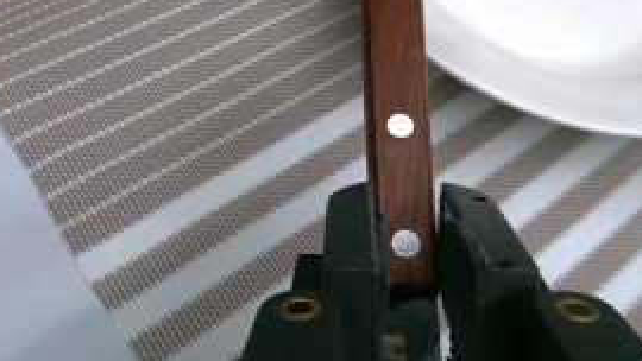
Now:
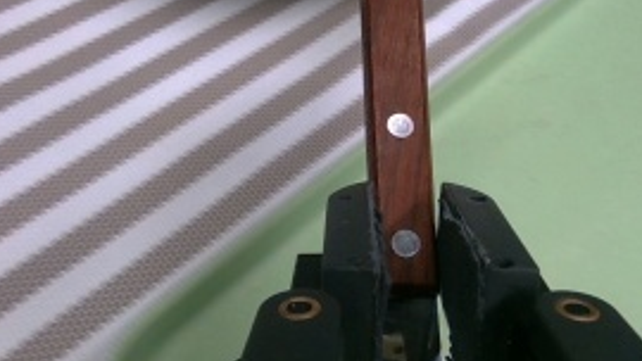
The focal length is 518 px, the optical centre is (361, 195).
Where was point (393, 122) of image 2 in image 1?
moved
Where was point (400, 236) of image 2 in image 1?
moved
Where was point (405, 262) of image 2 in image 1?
moved
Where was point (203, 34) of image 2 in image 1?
[487, 178]
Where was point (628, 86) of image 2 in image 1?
out of view
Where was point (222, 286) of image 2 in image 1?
out of view
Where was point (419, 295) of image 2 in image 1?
on the gripper
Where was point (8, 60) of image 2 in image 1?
[293, 202]
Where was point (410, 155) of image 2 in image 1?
moved
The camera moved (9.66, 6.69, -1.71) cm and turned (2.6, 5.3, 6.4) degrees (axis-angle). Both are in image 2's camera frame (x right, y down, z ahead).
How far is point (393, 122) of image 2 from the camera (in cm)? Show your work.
In image 1: it moved, so can't triangulate
Depth ≈ 10.1 cm
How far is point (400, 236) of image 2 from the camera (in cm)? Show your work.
In image 1: it moved, so can't triangulate
Depth ≈ 9.4 cm
